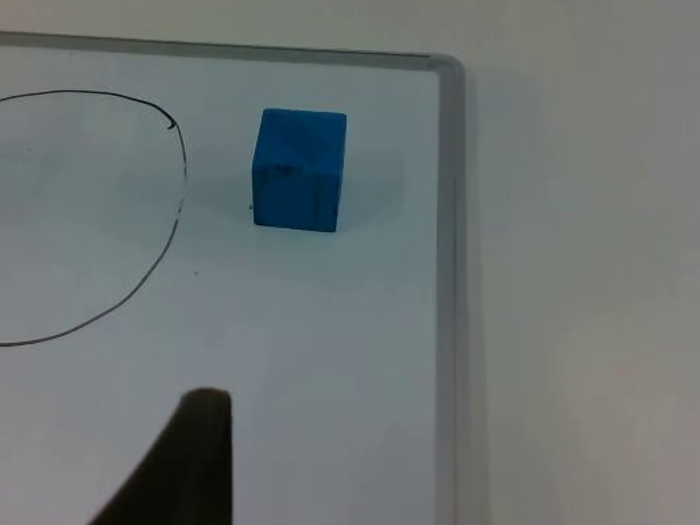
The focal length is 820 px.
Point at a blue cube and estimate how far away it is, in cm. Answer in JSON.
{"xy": [298, 169], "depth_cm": 44.1}
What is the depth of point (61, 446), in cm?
39.6
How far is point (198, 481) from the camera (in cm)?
9.0
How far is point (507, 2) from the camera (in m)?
0.626
